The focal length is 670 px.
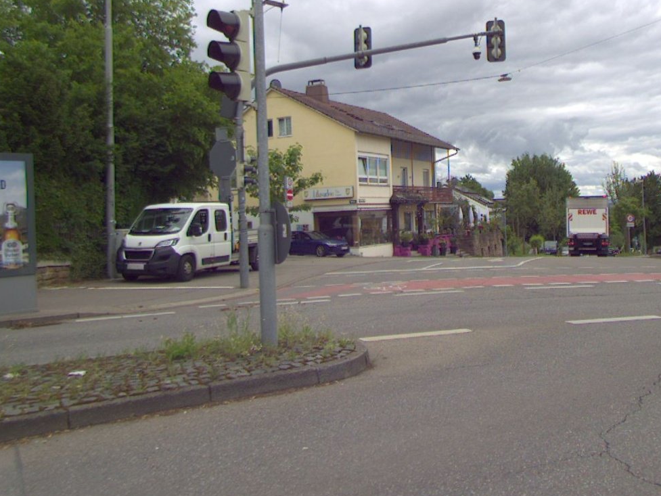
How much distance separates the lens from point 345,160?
38.8m

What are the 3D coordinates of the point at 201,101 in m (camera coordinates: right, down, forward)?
(-4.17, -4.62, 21.87)

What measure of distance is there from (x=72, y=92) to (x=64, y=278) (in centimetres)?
525

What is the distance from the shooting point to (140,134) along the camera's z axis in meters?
21.1

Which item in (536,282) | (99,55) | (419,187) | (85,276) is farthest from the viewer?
(419,187)

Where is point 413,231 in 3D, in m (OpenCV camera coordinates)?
(5.78, -1.12, 45.61)

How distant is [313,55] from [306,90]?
28782 millimetres

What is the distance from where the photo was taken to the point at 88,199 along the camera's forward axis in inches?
789

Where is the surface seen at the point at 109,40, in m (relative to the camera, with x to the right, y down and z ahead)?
(-7.23, -6.57, 22.30)

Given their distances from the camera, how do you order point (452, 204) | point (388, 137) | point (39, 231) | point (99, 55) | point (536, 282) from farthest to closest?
point (452, 204) → point (388, 137) → point (99, 55) → point (39, 231) → point (536, 282)

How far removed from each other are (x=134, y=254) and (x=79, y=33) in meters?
9.04

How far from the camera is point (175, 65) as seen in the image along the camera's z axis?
888 inches

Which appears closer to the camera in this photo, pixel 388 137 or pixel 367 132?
pixel 367 132

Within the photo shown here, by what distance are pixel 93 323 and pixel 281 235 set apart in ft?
15.7

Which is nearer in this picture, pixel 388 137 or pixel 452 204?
pixel 388 137

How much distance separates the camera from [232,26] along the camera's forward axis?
6.29 metres

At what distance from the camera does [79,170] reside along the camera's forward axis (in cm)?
1956

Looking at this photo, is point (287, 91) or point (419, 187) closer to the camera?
point (287, 91)

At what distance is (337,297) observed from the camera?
40.6ft

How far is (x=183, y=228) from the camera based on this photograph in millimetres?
19018

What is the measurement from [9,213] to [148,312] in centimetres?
289

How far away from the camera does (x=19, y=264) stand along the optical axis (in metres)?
11.6

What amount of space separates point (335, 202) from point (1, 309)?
94.7ft
